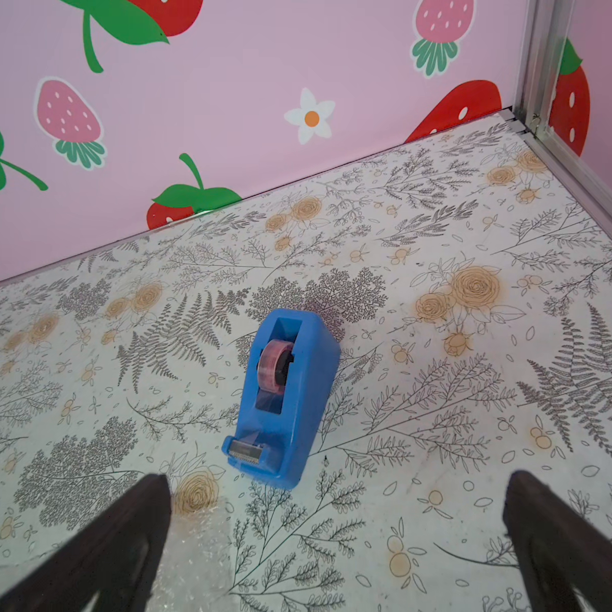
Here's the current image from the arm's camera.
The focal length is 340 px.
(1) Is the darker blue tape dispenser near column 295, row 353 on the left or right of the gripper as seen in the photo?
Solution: left
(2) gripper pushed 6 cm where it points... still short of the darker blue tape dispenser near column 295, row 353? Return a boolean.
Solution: true
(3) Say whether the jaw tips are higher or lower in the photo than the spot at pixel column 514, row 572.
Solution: higher
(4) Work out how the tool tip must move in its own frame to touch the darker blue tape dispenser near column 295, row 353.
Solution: left 3.1 cm, then down 5.8 cm, then forward 14.8 cm
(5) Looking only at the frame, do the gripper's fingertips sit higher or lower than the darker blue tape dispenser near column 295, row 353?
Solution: lower
